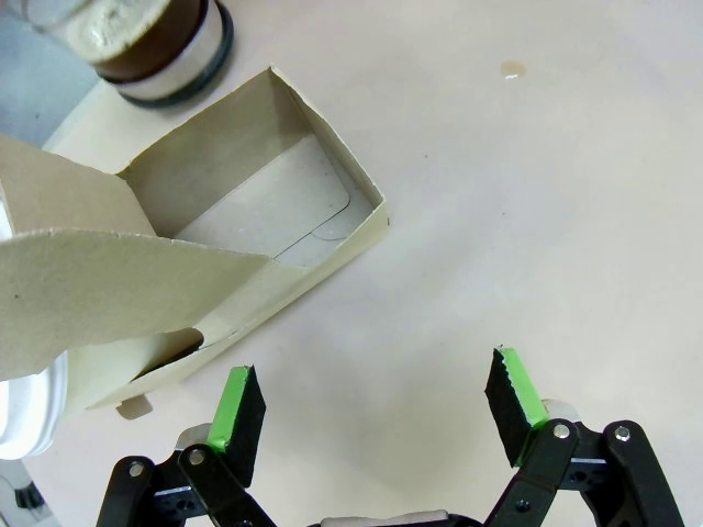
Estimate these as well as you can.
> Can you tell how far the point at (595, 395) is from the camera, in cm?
~21.7 cm
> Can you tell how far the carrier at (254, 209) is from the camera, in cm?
~25.5 cm
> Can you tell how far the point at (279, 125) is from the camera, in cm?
~21.8 cm
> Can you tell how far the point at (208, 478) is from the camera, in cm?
~8.1 cm
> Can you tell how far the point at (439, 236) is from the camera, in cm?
~23.7 cm
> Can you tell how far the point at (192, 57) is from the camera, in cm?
~20.9 cm
